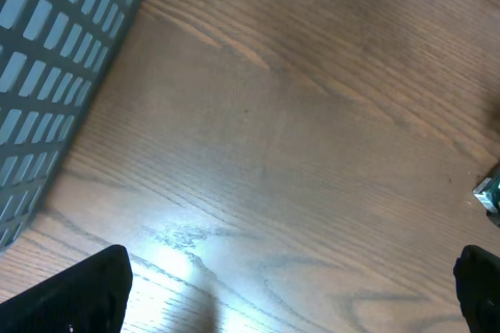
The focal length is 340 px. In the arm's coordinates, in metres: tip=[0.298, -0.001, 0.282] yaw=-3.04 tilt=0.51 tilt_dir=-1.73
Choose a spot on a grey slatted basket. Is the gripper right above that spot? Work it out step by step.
Grey slatted basket: at (46, 9)
Going straight down, the gripper lands at: (253, 185)
Offset right in the picture ~ -0.137 m
Offset up in the picture ~ 0.122 m
Picture right, in the arm's axes = (cos(yaw), sin(yaw)) = (cos(-3.04), sin(-3.04)) = (-0.995, -0.101)
Picture up, in the arm's axes = (-sin(yaw), cos(yaw)) = (0.101, -0.995)
Move = offset right * picture right + offset up * picture up = -0.137 * (-0.995, -0.101) + 0.122 * (0.101, -0.995) = (0.149, -0.108) m
New position = tip + move = (0.298, -0.001) + (0.149, -0.108) = (0.447, -0.109) m
Length of the move = sqrt(0.149**2 + (-0.108)**2) = 0.184 m
Lined up (within 0.02 m)? 0.184 >= 0.02, so no
